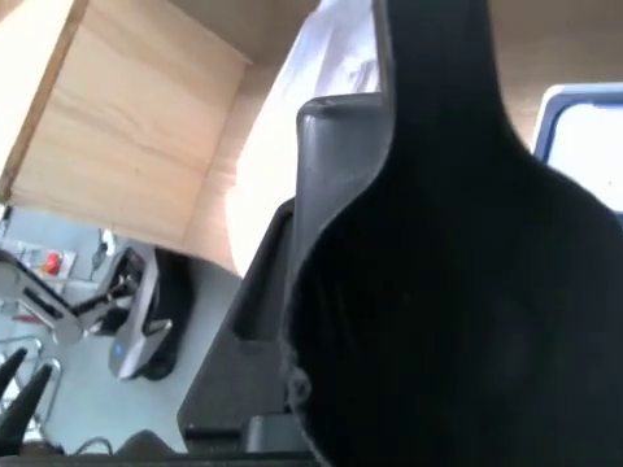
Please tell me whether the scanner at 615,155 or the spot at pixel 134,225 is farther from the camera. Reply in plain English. Looks like the spot at pixel 134,225.
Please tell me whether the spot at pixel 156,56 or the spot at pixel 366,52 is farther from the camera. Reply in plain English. Looks like the spot at pixel 156,56.
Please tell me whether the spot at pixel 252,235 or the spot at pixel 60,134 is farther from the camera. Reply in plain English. Looks like the spot at pixel 60,134.
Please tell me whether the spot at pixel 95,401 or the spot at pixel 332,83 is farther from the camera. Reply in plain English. Looks like the spot at pixel 95,401.
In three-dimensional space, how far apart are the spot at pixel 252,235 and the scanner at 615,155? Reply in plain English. 32.7 cm or so.
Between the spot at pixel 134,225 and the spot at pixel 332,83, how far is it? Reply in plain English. About 38.5 cm.
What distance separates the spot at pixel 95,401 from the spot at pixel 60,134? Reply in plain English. About 203.8 cm, straight-line.
